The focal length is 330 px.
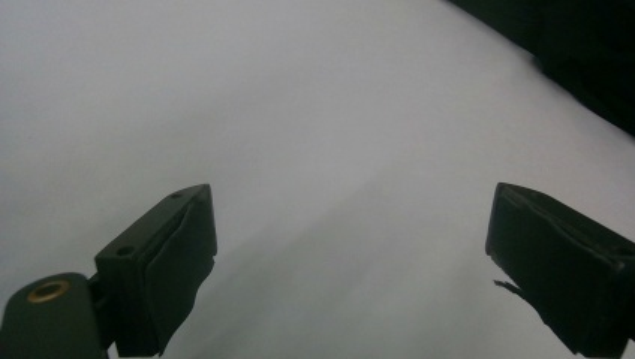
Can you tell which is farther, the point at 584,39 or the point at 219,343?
the point at 584,39

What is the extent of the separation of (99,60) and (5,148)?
0.059 metres

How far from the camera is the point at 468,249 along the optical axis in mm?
144

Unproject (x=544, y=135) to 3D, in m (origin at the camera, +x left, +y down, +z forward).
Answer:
(-0.134, -0.026, 0.191)

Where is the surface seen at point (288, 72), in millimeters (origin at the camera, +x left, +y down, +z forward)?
(16, -60, 182)

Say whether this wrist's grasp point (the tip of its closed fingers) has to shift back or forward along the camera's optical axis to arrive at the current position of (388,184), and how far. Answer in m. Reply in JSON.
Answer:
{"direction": "forward", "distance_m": 0.041}

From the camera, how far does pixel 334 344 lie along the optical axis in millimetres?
116

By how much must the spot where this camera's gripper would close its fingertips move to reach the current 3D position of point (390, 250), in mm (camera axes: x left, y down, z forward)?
(-21, 23, 24)

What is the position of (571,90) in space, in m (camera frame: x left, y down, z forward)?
(-0.170, -0.060, 0.216)

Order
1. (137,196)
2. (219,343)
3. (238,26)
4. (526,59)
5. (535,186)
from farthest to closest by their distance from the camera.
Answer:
(526,59), (238,26), (535,186), (137,196), (219,343)

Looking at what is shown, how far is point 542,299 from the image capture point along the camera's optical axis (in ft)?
0.243

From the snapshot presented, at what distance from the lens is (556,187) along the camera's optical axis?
172 millimetres

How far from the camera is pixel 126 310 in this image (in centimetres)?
6.2

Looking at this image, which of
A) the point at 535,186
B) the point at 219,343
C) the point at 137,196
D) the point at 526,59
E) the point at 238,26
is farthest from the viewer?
the point at 526,59

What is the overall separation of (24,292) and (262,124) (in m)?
0.115

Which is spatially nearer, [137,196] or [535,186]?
[137,196]

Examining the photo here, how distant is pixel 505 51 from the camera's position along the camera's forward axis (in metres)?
0.229

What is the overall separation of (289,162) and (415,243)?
6.7 centimetres

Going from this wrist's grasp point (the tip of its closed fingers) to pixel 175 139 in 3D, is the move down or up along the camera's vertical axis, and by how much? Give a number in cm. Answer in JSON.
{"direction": "up", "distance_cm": 2.6}

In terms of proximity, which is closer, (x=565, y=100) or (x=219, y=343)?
(x=219, y=343)

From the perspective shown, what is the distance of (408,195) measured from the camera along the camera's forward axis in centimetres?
15.4

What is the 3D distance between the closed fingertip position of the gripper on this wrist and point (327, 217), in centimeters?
2.9

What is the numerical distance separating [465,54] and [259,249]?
0.189 meters

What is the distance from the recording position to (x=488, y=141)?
0.592 feet

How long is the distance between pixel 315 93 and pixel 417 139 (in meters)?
0.060

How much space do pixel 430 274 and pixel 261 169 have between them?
86mm

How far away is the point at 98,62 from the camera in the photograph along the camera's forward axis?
0.532 ft
